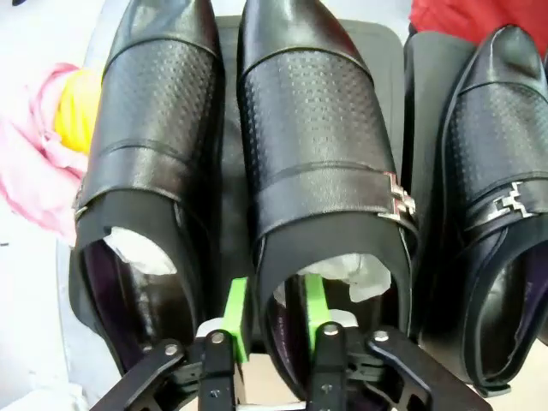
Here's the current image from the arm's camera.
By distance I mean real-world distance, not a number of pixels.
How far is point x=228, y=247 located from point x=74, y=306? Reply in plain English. Best guess: 799 millimetres.
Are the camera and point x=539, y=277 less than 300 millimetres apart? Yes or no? yes
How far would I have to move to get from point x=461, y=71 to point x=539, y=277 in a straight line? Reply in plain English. Somewhere around 161 millimetres.
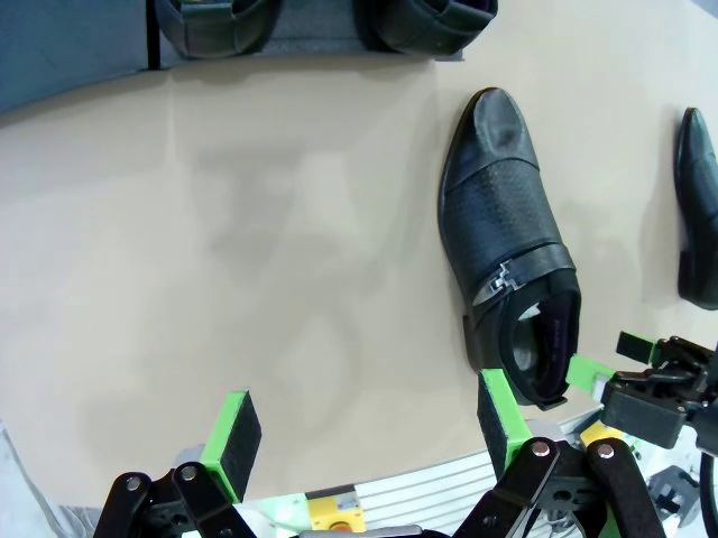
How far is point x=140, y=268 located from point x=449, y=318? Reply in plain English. Best guess: 275 millimetres.
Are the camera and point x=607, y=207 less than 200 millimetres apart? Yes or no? no
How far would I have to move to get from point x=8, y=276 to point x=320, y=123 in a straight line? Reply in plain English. Somewhere around 311 millimetres.
